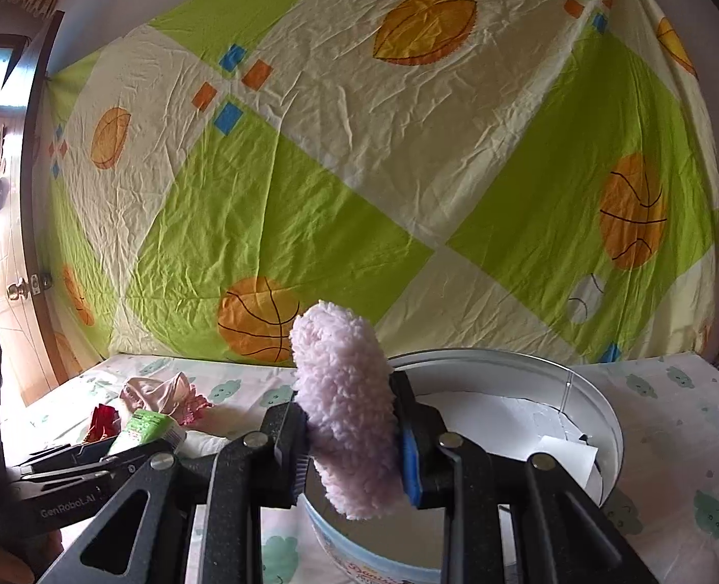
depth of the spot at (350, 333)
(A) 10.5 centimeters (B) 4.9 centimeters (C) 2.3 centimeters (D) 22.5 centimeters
A
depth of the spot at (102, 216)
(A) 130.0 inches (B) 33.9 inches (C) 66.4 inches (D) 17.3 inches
D
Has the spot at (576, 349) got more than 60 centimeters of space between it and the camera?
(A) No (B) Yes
A
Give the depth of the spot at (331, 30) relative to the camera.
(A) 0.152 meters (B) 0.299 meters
B
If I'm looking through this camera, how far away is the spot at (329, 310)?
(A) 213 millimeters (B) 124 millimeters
B
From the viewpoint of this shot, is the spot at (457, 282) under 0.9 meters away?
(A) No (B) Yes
B
